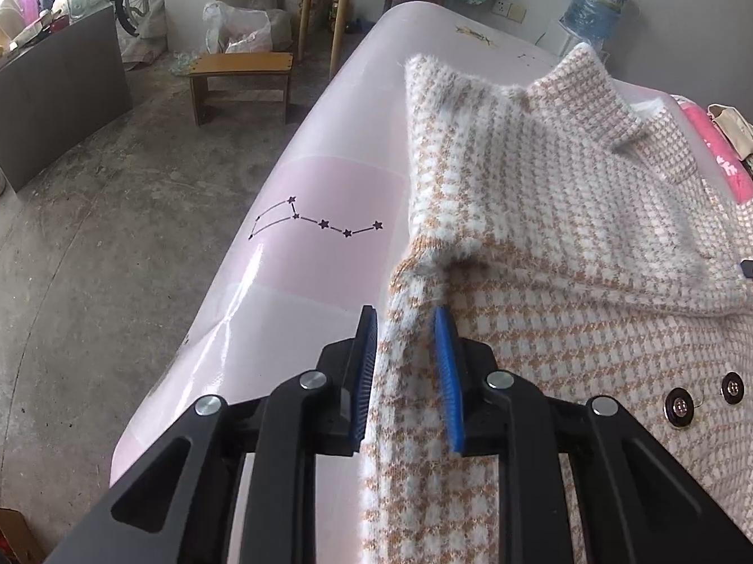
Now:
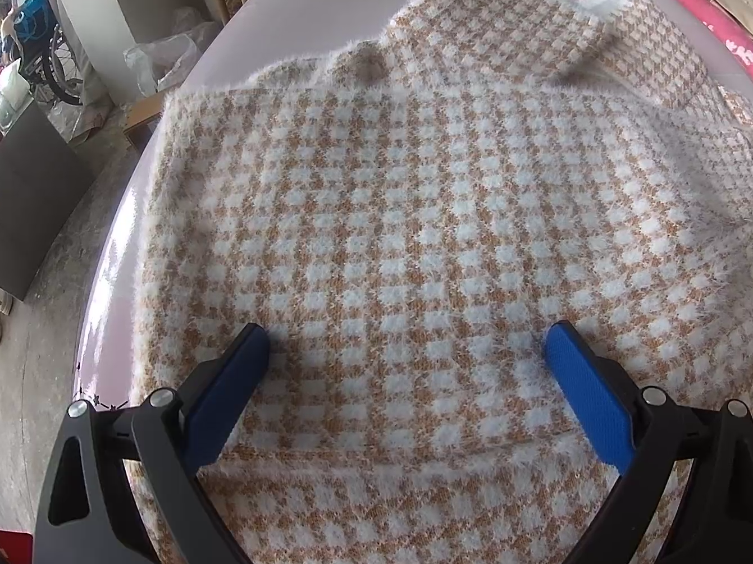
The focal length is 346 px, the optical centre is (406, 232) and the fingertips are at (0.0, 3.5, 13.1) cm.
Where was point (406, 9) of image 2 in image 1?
[546, 78]
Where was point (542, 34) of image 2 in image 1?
[610, 120]
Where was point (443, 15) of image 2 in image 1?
[565, 91]
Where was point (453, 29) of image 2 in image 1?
[569, 101]
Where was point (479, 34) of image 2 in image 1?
[581, 109]
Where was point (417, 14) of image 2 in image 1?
[552, 84]
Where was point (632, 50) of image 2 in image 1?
[654, 144]
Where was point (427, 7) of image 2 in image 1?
[558, 82]
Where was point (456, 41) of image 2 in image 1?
[569, 108]
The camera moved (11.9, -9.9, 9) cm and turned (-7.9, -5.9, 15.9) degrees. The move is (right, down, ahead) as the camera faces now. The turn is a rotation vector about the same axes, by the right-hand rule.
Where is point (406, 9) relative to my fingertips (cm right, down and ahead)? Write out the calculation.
In image 1: (546, 78)
Lens distortion: too large to triangulate
Estimated depth ≈ 17.9 cm
Right of the camera ≈ 0.0 cm
Down from the camera ≈ -13.7 cm
Offset = (right, down, depth) - fingertips = (0.0, -13.7, 17.9) - (0.0, 3.5, 13.1) = (0.0, -17.2, 4.8) cm
Between the fingers? no
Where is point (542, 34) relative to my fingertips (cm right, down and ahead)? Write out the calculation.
In image 1: (610, 120)
Lens distortion: too large to triangulate
Estimated depth ≈ 17.7 cm
Right of the camera ≈ 8.5 cm
Down from the camera ≈ -12.3 cm
Offset = (right, down, depth) - fingertips = (8.5, -12.3, 17.7) - (0.0, 3.5, 13.1) = (8.5, -15.8, 4.6) cm
Between the fingers? no
